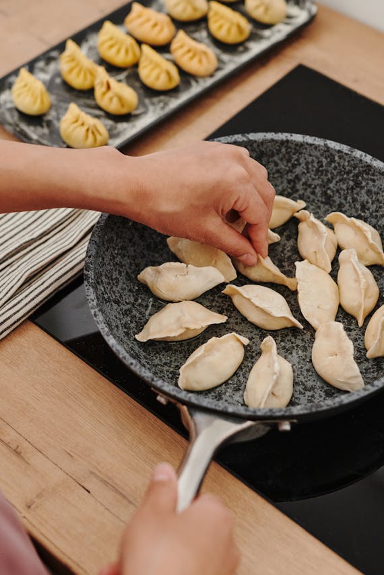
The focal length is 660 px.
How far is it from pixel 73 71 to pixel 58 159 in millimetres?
412

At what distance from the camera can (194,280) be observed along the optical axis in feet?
2.46

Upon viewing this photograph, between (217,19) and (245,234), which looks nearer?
(245,234)

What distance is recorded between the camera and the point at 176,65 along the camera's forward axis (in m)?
1.05

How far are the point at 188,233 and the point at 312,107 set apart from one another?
0.40 meters

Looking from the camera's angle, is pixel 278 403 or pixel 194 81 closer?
pixel 278 403

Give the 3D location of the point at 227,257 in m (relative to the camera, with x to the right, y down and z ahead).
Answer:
(0.04, -0.04, 0.78)

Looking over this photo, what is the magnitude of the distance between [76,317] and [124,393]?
0.12 metres

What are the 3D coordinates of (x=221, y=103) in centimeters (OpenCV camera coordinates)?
(5, -29, 103)

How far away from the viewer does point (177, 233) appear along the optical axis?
2.31 ft

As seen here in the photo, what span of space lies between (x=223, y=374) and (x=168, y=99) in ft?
1.66

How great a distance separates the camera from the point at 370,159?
778 mm

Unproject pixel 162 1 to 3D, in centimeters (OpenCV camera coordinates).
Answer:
(-5, -51, 116)

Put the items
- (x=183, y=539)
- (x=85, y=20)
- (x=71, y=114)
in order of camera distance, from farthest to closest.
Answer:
(x=85, y=20)
(x=71, y=114)
(x=183, y=539)

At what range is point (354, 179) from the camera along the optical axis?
801mm

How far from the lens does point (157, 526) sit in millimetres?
452

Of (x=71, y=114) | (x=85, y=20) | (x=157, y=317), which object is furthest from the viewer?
(x=85, y=20)

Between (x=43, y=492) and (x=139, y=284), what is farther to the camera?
(x=139, y=284)

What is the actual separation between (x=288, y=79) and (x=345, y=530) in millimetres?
700

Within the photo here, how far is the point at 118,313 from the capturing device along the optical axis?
723mm

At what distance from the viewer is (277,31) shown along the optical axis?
110 centimetres

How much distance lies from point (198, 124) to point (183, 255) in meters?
0.29

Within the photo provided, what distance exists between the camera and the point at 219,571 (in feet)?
1.49
